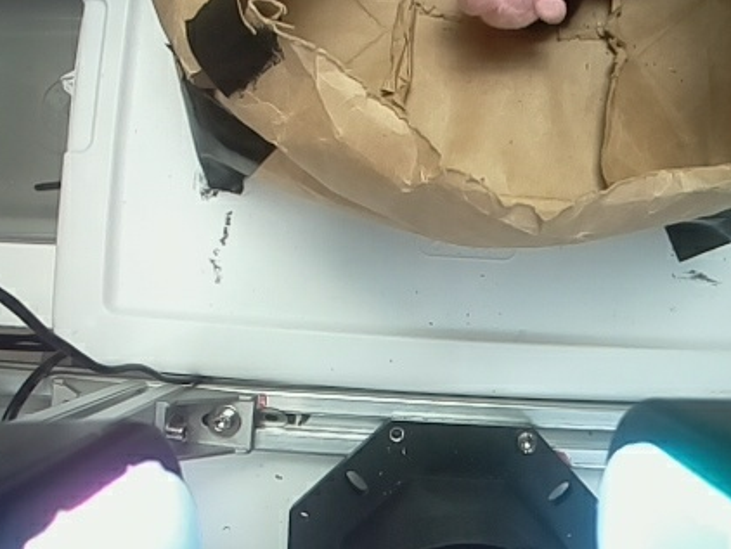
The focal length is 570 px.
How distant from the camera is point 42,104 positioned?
366mm

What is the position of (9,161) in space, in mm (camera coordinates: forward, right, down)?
(368, -236, -74)

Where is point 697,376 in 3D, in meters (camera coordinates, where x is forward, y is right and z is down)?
(0.273, 0.162, 0.051)

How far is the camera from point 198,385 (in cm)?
28.3

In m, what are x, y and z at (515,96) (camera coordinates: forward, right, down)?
(0.283, 0.075, -0.090)

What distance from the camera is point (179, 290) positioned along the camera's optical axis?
28.5 cm

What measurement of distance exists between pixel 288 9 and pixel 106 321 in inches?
7.15

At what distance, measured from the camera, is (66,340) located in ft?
0.940

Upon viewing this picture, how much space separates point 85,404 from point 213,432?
66 millimetres

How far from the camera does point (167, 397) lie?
0.275 metres

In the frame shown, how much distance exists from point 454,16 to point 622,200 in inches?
6.85

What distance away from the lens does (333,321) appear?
0.921 feet

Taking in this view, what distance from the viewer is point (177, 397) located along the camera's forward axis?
0.275m

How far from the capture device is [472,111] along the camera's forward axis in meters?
0.282

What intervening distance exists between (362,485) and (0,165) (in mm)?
312

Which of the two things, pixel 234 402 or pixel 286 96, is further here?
pixel 234 402

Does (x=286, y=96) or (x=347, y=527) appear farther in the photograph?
(x=347, y=527)

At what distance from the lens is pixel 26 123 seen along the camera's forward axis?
1.206 feet

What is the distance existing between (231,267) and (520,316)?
0.144 metres

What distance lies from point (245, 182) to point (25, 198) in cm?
18.2
